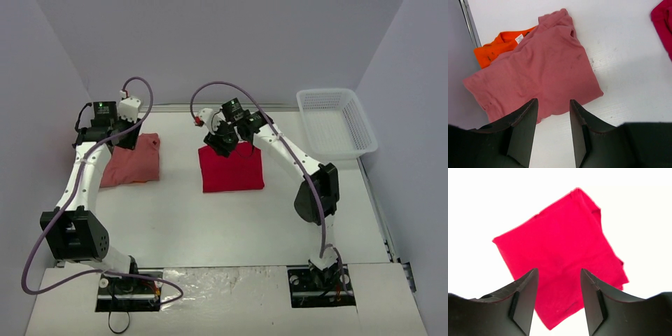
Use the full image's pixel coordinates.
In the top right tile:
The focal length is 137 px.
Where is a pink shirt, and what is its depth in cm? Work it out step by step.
Position in the image: (539, 70)
Edges: (476, 98), (584, 50)
Size in pixels = √((584 − 476)² + (98 − 50)²) = 118 px
True size ≈ 28.3 cm
Distance = focal length × true size ÷ size in pixels = 137 × 28.3 ÷ 118 = 32.9 cm
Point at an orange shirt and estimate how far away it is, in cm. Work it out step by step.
Position in the image: (500, 44)
Edges: (477, 60), (523, 30)
Size in pixels = √((523 − 477)² + (60 − 30)²) = 55 px
True size ≈ 14.7 cm
Distance = focal length × true size ÷ size in pixels = 137 × 14.7 ÷ 55 = 36.6 cm
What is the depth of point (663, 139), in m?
0.033
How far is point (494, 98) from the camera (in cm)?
34.5
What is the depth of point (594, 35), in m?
0.332
